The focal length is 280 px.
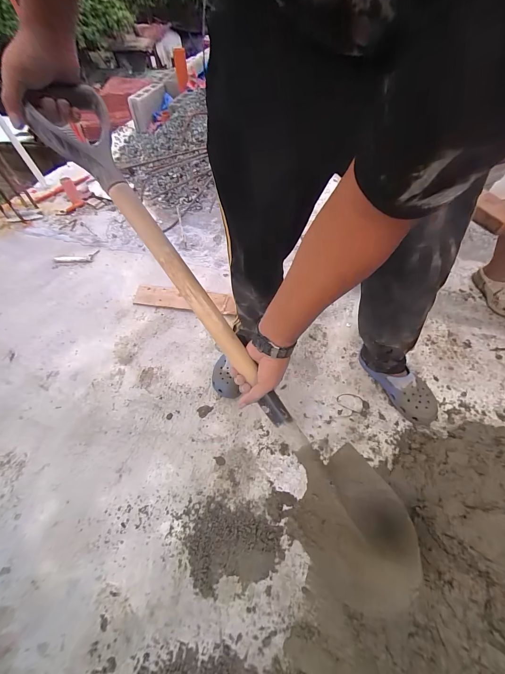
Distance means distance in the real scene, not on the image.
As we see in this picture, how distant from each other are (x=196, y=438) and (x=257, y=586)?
383 millimetres

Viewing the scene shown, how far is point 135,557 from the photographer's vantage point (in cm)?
64.4

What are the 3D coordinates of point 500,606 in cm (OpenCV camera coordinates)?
(47.3, 51.5, 50.5)

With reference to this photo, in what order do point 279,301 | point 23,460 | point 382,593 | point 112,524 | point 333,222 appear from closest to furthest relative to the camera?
point 333,222
point 279,301
point 382,593
point 112,524
point 23,460

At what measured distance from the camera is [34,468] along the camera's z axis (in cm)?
75.7

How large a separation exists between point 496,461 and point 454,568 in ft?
0.925

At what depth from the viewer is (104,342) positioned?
3.306 ft

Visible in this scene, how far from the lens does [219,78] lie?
42.5 centimetres

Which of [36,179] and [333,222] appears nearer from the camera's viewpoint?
[333,222]

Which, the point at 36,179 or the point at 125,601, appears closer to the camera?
the point at 125,601

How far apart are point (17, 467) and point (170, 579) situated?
0.524 m

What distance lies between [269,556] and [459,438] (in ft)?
1.960

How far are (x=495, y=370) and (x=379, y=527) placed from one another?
0.724 meters

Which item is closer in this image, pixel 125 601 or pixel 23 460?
pixel 125 601

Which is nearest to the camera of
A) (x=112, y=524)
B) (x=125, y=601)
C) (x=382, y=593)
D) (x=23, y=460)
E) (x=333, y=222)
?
(x=333, y=222)

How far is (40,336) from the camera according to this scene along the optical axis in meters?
0.992

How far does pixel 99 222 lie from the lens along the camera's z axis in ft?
4.470

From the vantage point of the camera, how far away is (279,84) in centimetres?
43.7

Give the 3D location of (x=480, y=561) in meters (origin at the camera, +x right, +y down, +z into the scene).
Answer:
(0.473, 0.468, 0.554)

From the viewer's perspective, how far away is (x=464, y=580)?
0.543 m

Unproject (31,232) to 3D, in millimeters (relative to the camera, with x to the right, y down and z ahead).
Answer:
(-1012, -474, 1285)

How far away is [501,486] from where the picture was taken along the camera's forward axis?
0.637 m

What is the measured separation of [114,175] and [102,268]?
0.901 meters
